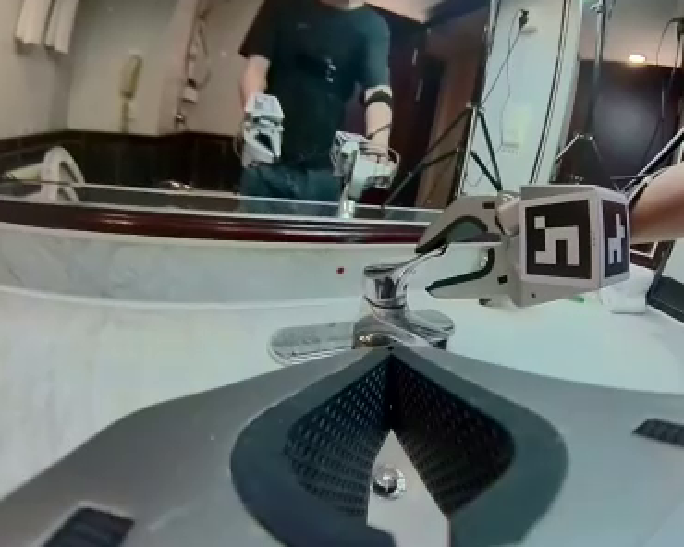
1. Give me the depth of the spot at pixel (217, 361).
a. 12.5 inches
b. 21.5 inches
a
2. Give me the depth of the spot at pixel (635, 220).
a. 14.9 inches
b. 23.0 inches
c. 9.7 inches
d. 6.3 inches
d
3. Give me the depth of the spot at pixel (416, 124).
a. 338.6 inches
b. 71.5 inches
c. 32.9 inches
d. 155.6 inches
b
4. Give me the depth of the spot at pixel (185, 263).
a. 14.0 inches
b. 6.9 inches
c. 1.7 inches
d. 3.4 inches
a
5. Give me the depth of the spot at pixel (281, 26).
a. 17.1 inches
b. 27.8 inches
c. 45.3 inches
b
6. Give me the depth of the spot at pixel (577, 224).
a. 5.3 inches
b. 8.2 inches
a
